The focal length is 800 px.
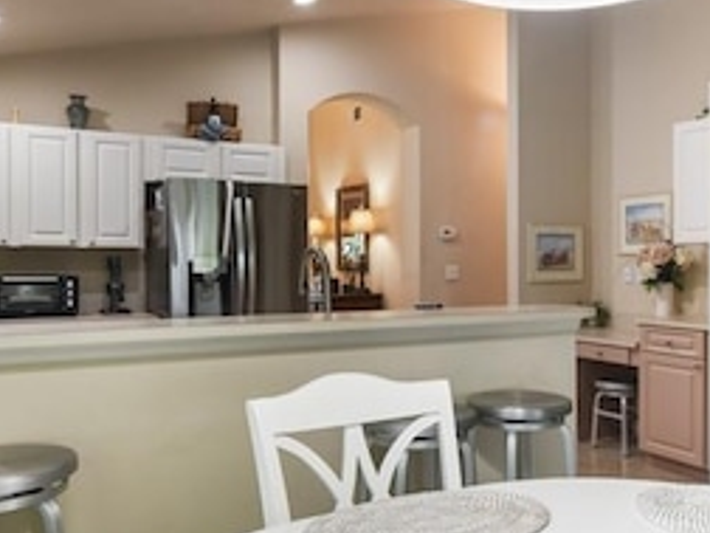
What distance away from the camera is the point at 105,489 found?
2.43 m

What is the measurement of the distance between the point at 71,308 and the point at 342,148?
447 centimetres

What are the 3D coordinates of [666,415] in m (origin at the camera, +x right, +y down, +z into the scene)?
(1.86, 0.89, 4.56)

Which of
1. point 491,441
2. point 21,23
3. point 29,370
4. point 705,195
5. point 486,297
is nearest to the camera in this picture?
point 29,370

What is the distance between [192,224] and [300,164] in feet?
3.99

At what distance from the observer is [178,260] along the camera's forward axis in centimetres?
532

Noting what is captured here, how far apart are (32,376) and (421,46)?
16.2 feet

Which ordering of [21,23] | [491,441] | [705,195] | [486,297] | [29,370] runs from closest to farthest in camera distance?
1. [29,370]
2. [491,441]
3. [705,195]
4. [21,23]
5. [486,297]

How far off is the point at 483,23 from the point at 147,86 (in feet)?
9.08

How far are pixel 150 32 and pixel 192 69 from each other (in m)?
0.43

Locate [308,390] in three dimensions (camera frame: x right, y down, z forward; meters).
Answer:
(-0.09, 0.28, 1.84)

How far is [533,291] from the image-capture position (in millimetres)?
6032

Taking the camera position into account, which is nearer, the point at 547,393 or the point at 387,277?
the point at 547,393

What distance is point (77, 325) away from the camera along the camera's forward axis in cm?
268

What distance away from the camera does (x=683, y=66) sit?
510cm

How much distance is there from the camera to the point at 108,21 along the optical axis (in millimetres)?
5597

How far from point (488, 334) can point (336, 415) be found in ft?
3.89

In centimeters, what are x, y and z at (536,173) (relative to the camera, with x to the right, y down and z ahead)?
(142, -72, 602)

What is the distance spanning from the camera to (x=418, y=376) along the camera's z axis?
281cm

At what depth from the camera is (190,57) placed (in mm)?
6326

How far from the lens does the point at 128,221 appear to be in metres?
5.78

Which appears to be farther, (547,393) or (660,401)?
(660,401)

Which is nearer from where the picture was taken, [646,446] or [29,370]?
[29,370]
